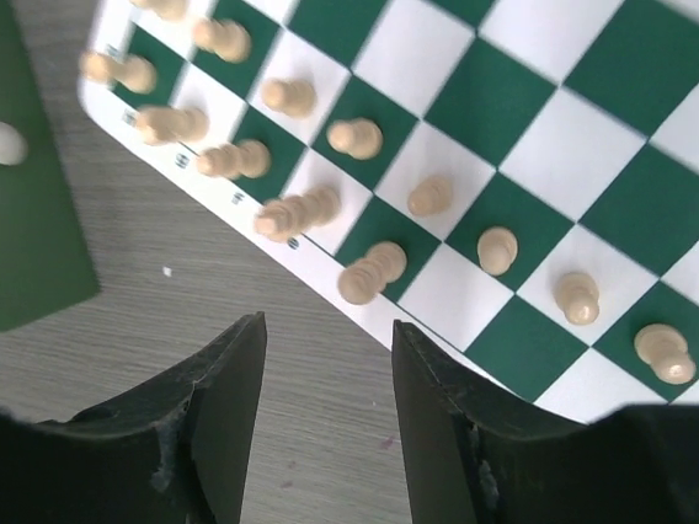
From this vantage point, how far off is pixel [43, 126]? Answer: Around 26.5 centimeters.
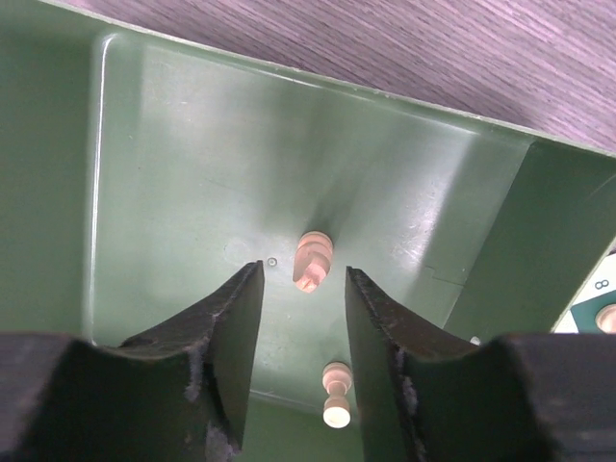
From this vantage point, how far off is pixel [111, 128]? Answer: Around 17.2 centimeters.
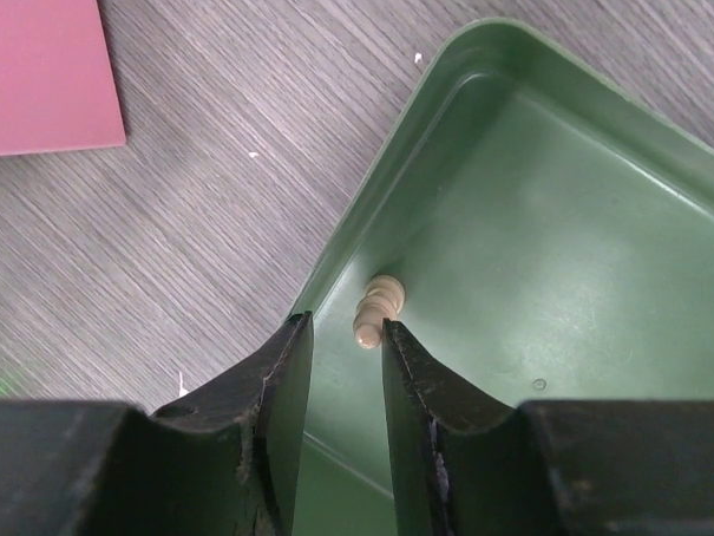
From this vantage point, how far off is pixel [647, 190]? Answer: Around 15.7 centimeters.
